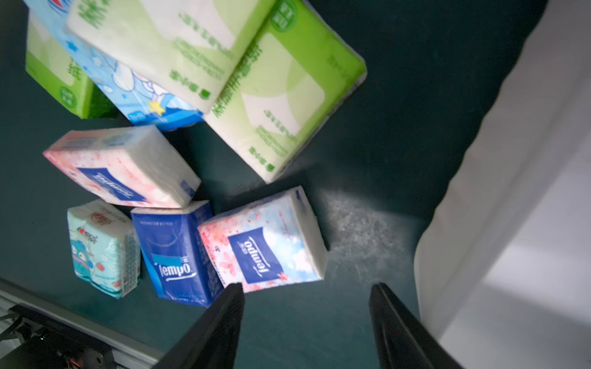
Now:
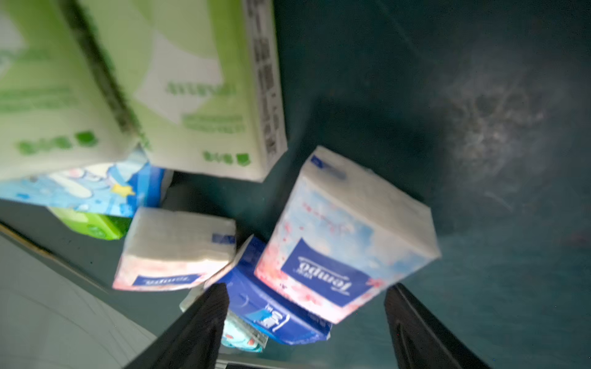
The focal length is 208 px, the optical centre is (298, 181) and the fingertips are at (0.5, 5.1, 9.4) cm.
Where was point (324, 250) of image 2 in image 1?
[270, 242]
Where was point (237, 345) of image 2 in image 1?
[98, 280]
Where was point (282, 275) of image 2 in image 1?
[225, 241]
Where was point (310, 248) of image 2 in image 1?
[262, 236]
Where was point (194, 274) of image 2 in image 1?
[142, 197]
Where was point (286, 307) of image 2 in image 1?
[198, 266]
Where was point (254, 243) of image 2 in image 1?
[206, 207]
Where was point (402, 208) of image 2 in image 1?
[319, 246]
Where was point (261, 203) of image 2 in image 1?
[233, 185]
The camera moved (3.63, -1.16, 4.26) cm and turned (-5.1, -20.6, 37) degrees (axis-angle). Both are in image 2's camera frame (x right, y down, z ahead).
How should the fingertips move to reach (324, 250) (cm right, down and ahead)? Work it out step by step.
In image 1: (270, 242)
Lens distortion: small
With the camera's turn undone = (270, 242) rotated by (5.1, 20.6, -37) degrees = (379, 206)
Shift in x = 379 - 324 = 55 px
Pixels from centre = 379 - 298 = 81 px
Depth = (focal length * move right - pixels from centre * move ahead) / shift = (208 * 3.63 - 81 * 4.26) / 55 = (755.04 - 345.06) / 55 = 409.98 / 55 = 7.5 cm
Right of the camera: about 0.9 cm
Down from the camera: about 2.3 cm
From the fingertips = (right, down, depth) - fingertips = (0.9, 2.3, 7.5) - (0.5, 5.1, 9.4) = (0.4, -2.8, -1.9) cm
Would the fingertips close on that exact spot? no
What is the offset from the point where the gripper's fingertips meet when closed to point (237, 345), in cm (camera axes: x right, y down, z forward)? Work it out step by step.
In image 1: (98, 280)
Lens distortion: small, but non-square pixels can throw off triangulation
Estimated depth: about 19.6 cm
Right of the camera: about -5.7 cm
Down from the camera: about 14.5 cm
From the fingertips = (right, down, depth) - fingertips = (-5.7, 14.5, 19.6) - (0.5, 5.1, 9.4) = (-6.2, 9.4, 10.2) cm
Would the fingertips close on that exact spot? no
